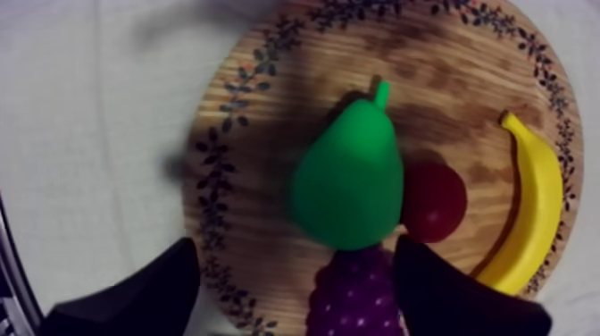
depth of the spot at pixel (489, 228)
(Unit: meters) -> 0.233 meters
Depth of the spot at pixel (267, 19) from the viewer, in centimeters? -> 18.6 centimeters
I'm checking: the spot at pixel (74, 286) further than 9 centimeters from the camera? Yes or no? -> yes
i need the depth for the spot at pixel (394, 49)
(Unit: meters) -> 0.200 meters
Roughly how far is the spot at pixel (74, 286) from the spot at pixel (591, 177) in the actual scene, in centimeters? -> 44.9 centimeters
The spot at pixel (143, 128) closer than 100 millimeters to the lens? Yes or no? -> no
